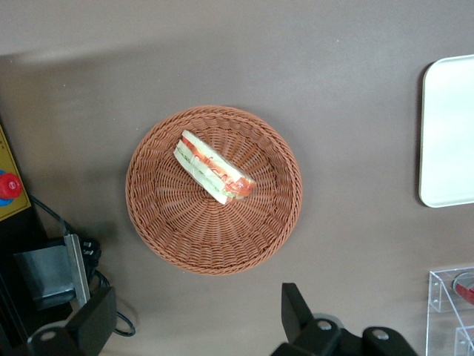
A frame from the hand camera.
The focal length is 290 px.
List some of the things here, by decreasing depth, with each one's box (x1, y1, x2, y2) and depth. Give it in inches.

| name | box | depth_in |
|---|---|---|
| clear acrylic box | [426, 267, 474, 356] | 24.1 |
| white tray | [419, 55, 474, 208] | 20.7 |
| wicker basket | [126, 106, 302, 275] | 20.6 |
| red emergency stop button | [0, 173, 22, 200] | 18.3 |
| wrapped sandwich | [173, 131, 256, 204] | 15.8 |

